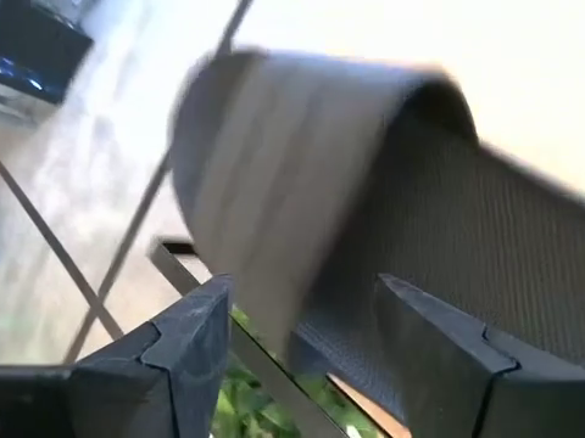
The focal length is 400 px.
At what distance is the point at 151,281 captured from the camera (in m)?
1.767

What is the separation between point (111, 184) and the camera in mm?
2036

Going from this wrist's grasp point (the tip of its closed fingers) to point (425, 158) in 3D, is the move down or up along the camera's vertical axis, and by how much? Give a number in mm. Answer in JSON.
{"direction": "up", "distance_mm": 44}

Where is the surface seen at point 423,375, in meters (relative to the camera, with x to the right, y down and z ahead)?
(0.026, 0.031, 0.079)

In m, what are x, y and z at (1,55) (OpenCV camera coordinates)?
(-1.646, -0.930, 2.132)

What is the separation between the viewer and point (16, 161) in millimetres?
2670

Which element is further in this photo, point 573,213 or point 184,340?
point 573,213

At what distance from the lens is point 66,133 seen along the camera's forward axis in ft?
7.717

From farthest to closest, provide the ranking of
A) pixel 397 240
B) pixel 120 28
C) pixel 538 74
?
pixel 120 28 → pixel 538 74 → pixel 397 240

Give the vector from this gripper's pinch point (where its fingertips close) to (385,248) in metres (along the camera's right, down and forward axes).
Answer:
(0.034, -0.008, 0.055)

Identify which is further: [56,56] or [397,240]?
[56,56]

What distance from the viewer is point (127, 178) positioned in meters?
1.974

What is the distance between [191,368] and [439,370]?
0.044 meters

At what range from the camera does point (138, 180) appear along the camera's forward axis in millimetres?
1923

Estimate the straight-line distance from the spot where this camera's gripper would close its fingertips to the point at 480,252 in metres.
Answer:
0.076

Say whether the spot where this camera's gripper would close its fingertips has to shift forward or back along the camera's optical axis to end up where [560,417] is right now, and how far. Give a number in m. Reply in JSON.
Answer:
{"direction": "back", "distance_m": 0.063}

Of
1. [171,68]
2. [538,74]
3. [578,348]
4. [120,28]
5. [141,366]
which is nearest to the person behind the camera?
[141,366]

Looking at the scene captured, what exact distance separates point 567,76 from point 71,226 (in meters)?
2.407

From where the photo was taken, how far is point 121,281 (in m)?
1.881

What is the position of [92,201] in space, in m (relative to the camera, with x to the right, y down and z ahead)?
(-1.106, -0.098, 2.111)

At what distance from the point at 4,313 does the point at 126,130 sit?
1.550 metres

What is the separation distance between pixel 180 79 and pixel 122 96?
45.4cm

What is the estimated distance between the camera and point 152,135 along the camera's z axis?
191.0 centimetres

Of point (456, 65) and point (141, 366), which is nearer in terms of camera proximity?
point (141, 366)

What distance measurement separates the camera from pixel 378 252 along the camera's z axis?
16.5 cm

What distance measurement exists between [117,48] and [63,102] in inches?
22.44

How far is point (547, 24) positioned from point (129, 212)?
191.9cm
